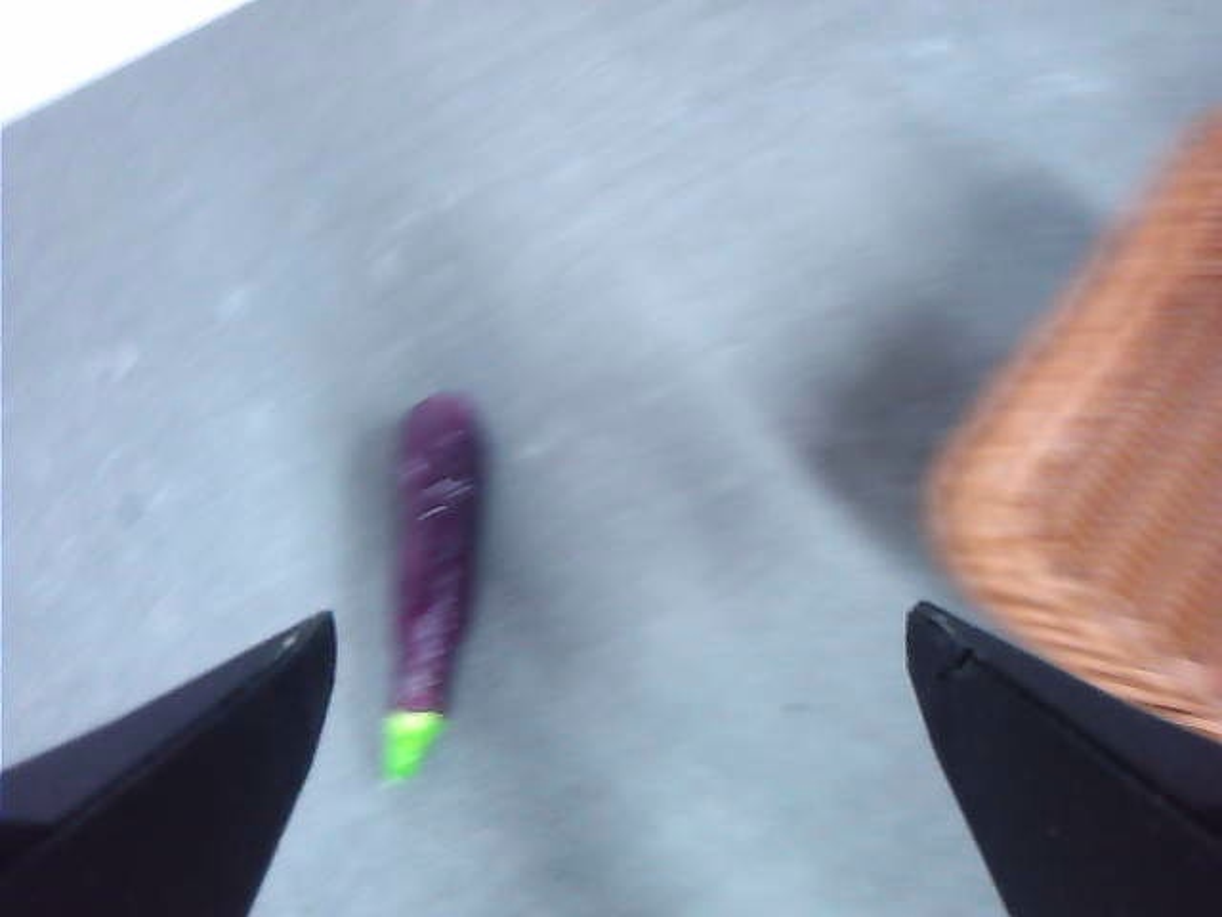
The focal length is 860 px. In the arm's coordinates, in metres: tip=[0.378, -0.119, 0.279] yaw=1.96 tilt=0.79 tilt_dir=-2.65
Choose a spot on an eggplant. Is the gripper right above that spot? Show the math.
Eggplant: at (434, 554)
Going straight down, the gripper lands at: (690, 775)
Offset right in the picture ≈ -0.108 m
Offset up in the picture ≈ 0.090 m
Picture right, in the arm's axes = (cos(yaw), sin(yaw)) = (cos(1.96), sin(1.96)) = (-0.379, 0.925)
Picture up, in the arm's axes = (-sin(yaw), cos(yaw)) = (-0.925, -0.379)
Move = offset right · picture right + offset up · picture up = -0.108 · (-0.379, 0.925) + 0.090 · (-0.925, -0.379) = (-0.042, -0.134) m
Goal = tip + move = (0.378, -0.119) + (-0.042, -0.134) = (0.336, -0.253) m
Length of the move = √((-0.042)² + (-0.134)²) = 0.140 m
Lined up (within 0.02 m)? 0.140 ≥ 0.02, so no
